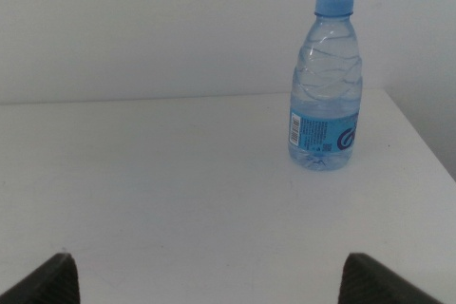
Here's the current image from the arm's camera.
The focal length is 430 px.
Prompt: gripper to the bottle at x=326, y=81: go left or go right?
Response: right

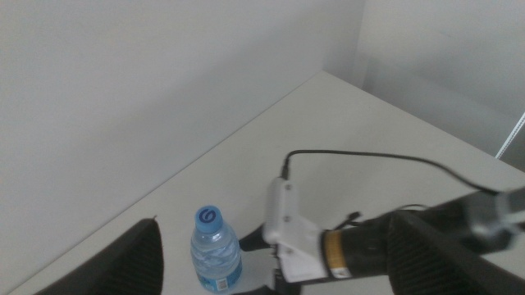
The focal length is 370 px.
Prompt: gripper to the bottle at x=216, y=250: go left or go right?
Response: left

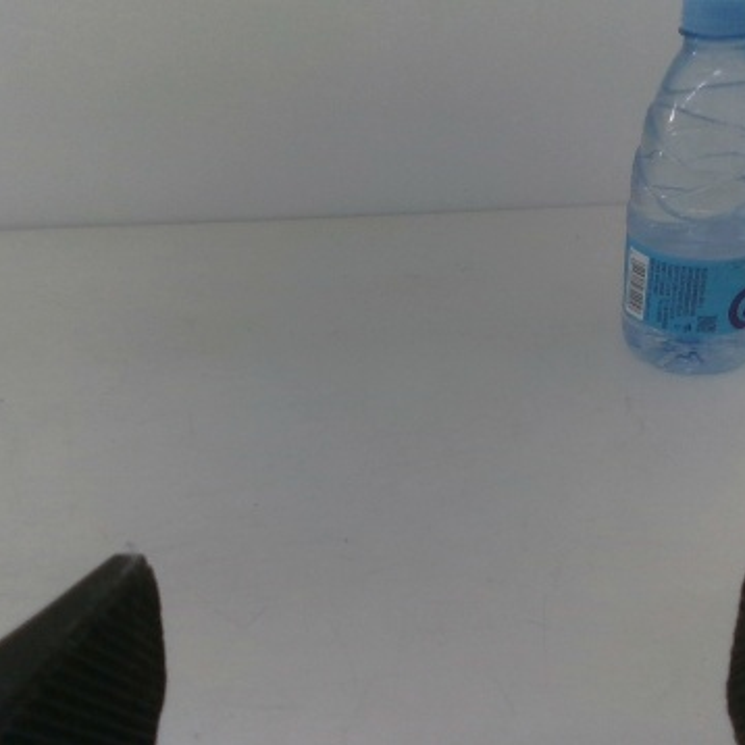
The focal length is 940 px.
Prompt: gripper to the bottle at x=704, y=196: go left or go right?
Response: right

